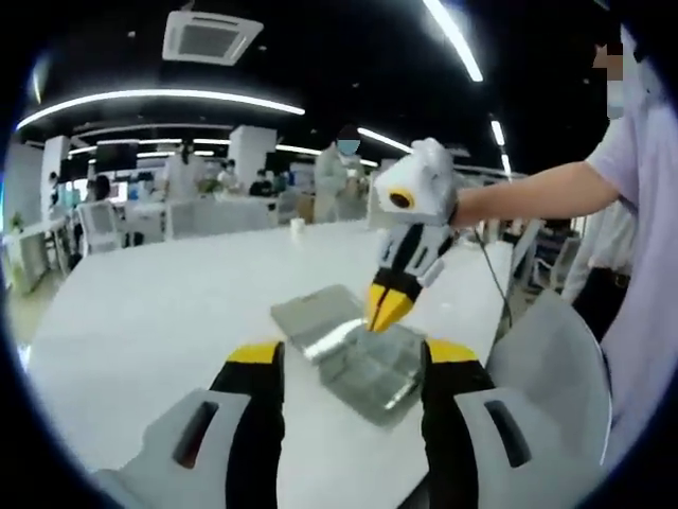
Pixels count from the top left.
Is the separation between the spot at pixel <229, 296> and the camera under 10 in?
No
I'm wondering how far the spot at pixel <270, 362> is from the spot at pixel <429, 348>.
2.8 in
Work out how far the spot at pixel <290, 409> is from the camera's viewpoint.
8.8 in
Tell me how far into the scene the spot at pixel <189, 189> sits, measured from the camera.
73.5 in
